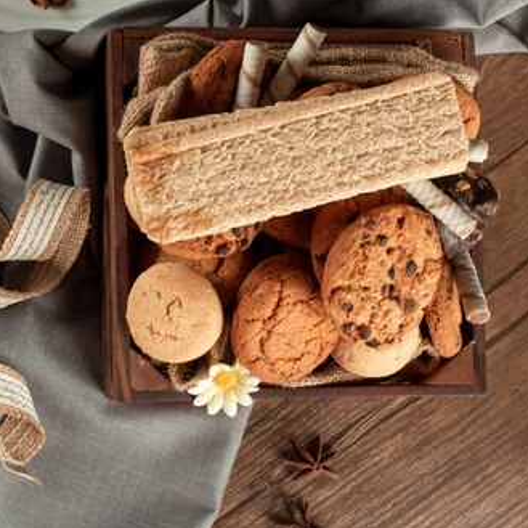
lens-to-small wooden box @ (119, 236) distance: 805 mm
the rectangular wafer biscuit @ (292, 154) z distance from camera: 736 mm
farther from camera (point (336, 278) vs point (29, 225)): Point (29, 225)
